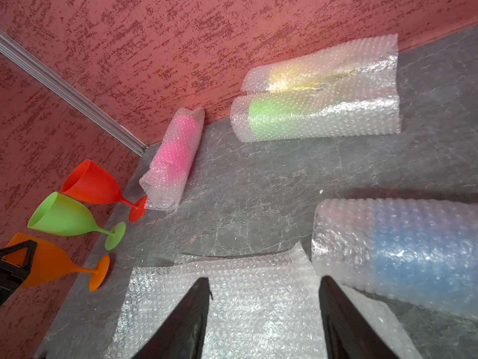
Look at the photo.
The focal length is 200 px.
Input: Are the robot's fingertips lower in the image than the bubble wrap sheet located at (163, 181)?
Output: Yes.
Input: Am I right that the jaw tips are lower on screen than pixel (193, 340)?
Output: No.
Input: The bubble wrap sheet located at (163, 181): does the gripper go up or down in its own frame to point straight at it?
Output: Move down.
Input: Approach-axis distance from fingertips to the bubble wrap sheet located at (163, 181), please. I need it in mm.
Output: That'd be 334 mm.
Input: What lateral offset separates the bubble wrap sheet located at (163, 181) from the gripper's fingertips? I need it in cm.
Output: 22.1 cm to the left, more or less.
